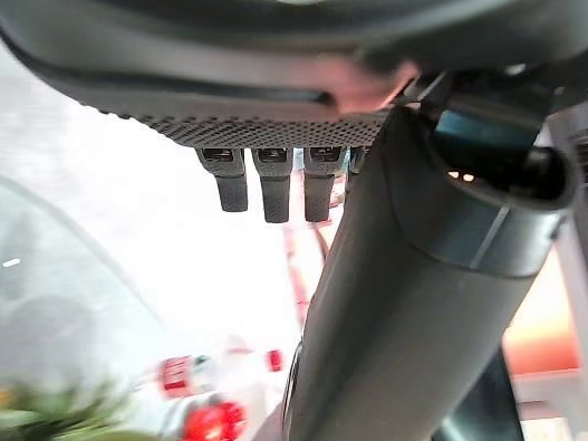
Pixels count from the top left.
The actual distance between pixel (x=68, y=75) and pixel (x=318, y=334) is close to 6.6 centimeters.
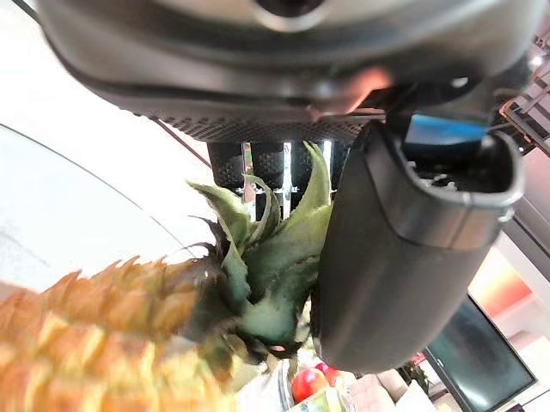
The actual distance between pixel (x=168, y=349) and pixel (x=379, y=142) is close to 9.1 centimeters.
